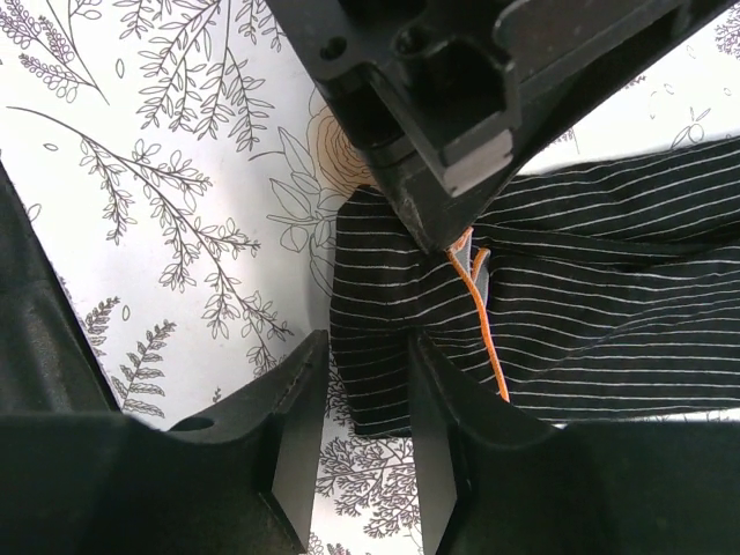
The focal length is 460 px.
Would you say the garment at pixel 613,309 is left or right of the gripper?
right

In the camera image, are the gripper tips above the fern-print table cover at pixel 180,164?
no

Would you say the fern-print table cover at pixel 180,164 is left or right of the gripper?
left

